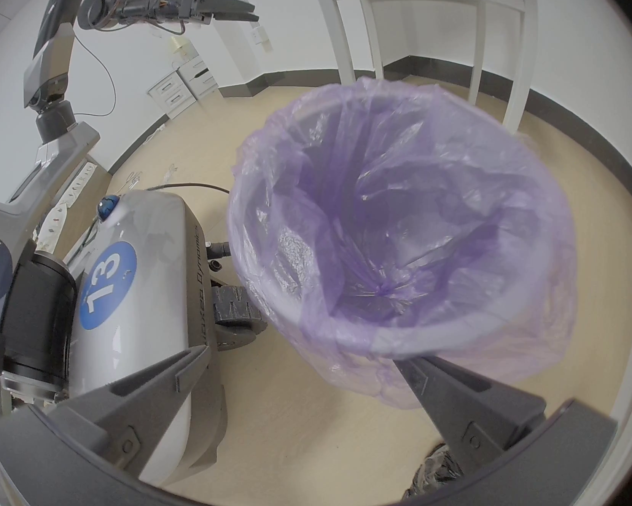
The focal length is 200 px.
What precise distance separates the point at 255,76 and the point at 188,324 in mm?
1378

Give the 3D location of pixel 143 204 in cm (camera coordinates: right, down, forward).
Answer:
(-21.7, -6.2, 19.1)

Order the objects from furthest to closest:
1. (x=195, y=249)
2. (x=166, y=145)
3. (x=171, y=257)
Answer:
(x=166, y=145) → (x=195, y=249) → (x=171, y=257)

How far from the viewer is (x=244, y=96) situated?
1.02 m

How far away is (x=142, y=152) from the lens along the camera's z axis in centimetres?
134.8

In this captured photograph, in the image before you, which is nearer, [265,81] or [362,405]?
[362,405]

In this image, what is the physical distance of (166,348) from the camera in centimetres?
11.6

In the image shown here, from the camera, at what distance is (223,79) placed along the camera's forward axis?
3.309ft

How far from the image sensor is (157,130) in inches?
61.76

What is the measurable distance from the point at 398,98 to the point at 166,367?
0.753 feet

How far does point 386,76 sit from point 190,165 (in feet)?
3.01

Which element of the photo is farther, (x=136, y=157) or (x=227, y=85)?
(x=136, y=157)

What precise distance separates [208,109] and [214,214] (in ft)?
4.27

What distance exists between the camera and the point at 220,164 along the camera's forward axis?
0.66 meters

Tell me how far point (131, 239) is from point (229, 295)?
5.52 inches

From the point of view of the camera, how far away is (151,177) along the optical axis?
884mm

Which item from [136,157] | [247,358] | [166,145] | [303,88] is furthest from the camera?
[136,157]

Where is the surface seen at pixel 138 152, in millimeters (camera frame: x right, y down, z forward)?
(-1833, -1054, 1440)

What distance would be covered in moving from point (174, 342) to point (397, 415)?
0.30 m

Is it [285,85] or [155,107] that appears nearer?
[285,85]

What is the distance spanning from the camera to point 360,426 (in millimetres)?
229

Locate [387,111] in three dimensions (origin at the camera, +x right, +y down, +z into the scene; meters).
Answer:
(0.062, -0.118, 0.142)

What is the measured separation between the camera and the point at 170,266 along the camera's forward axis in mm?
153
